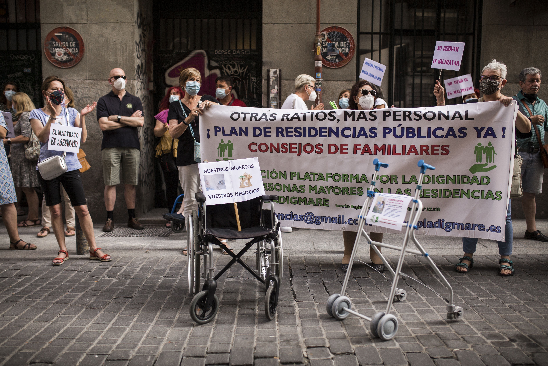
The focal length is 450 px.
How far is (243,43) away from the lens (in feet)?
26.3

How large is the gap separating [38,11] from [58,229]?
4954 millimetres

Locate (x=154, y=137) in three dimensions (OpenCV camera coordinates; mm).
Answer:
(-2146, -813, 8141)

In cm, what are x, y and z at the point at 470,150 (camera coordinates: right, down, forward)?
(201, -33, 465)

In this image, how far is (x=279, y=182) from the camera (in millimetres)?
5043

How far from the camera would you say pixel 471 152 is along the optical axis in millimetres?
4648

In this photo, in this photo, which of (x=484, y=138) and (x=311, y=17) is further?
(x=311, y=17)

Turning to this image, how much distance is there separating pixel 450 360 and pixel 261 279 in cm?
171

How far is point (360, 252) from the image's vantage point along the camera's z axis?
562 centimetres

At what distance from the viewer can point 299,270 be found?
494cm

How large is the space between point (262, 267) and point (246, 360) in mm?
1648

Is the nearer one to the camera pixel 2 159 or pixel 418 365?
pixel 418 365

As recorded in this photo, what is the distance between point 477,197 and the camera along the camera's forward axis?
4.66 metres

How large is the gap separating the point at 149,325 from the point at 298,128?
2.55 meters

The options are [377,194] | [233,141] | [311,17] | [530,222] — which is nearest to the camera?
[377,194]

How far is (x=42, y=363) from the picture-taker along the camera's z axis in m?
2.94

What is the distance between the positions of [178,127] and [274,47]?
298cm

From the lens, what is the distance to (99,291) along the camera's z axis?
4.28 metres

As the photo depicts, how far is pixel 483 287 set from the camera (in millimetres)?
4328

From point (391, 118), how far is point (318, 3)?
3.23 m

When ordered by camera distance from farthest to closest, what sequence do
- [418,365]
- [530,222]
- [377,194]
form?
[530,222] > [377,194] > [418,365]

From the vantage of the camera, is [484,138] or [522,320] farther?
[484,138]

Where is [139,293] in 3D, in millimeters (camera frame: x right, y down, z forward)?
(-1251, 1029, 4227)
